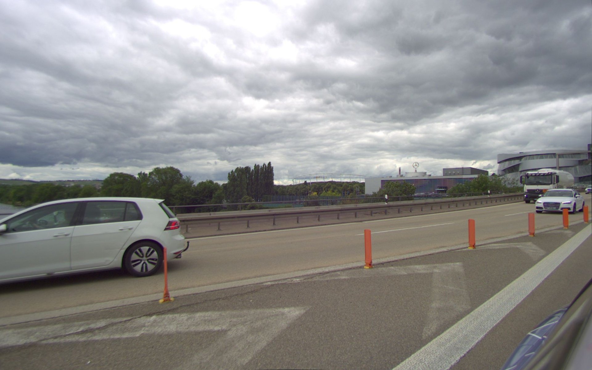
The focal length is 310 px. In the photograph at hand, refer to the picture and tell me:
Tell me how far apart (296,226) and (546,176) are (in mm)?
29812

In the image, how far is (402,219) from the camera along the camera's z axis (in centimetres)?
1615

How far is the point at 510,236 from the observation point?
899cm

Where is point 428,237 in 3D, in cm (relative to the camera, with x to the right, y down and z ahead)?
(409, 161, 916)

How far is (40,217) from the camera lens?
16.4ft

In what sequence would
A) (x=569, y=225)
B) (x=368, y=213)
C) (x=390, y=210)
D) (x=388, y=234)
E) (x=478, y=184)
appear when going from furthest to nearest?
(x=478, y=184) → (x=390, y=210) → (x=368, y=213) → (x=569, y=225) → (x=388, y=234)

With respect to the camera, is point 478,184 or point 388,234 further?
point 478,184

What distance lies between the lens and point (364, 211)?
19.0 metres

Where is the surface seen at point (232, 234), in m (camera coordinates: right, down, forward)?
(-2.38, 2.02, 12.22)

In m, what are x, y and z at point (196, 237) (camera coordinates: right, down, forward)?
(-3.61, 2.04, 11.62)

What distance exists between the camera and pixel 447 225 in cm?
1216

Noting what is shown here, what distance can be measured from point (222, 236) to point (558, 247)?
1006 cm

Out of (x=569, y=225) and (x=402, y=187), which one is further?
(x=402, y=187)

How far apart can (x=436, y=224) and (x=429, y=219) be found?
8.68ft

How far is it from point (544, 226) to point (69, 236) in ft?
46.2

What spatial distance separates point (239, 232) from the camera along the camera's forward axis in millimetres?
12640

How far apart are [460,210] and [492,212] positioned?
2.68 metres

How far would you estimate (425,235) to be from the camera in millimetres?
9752

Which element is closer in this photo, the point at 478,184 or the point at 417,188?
the point at 478,184

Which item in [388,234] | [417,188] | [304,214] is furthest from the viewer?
[417,188]

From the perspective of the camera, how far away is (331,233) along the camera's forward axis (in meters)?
11.1

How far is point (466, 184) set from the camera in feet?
201

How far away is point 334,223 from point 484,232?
6754mm
